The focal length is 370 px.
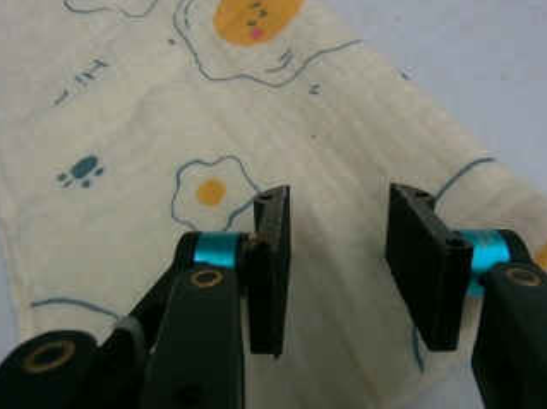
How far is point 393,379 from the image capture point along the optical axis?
92 millimetres

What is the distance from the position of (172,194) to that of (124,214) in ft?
0.057

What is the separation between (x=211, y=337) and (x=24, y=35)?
19.9cm

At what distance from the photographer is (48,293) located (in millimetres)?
122

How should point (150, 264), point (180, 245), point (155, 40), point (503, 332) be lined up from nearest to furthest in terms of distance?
point (503, 332), point (180, 245), point (150, 264), point (155, 40)

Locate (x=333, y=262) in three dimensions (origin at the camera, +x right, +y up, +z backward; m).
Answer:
(0.018, -0.017, -0.108)

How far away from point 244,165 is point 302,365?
6.7 centimetres

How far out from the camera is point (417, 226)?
76 mm

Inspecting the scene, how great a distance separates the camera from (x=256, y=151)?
0.131 metres

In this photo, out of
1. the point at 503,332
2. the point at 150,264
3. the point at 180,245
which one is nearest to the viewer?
the point at 503,332

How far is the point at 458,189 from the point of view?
0.112 m

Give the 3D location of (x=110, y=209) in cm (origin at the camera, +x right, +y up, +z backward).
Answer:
(-5.5, -0.2, -13.2)

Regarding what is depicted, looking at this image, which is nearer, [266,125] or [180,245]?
[180,245]

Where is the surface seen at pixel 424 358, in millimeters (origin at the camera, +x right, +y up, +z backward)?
(39, -40, -93)

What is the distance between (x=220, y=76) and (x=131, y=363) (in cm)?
11.6

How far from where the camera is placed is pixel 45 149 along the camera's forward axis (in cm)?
15.0

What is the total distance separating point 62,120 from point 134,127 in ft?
0.108

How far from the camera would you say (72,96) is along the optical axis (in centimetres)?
16.1

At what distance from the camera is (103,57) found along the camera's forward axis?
16.9cm

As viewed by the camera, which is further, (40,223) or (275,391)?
(40,223)

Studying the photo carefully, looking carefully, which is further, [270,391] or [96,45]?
[96,45]

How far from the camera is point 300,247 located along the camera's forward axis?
0.367 feet

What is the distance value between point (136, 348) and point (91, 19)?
17.5 cm
